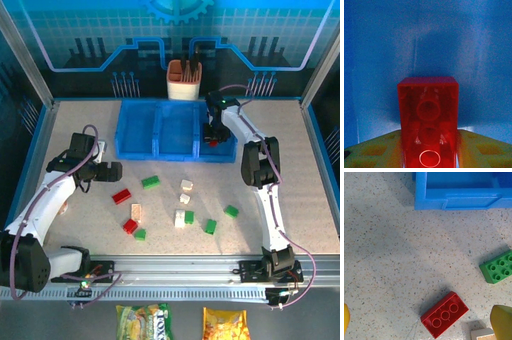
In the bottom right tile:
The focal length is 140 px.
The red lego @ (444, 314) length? roughly 6cm
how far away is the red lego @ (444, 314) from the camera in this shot roughly 20cm
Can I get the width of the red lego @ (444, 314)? roughly 4cm
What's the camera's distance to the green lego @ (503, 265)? roughly 21cm
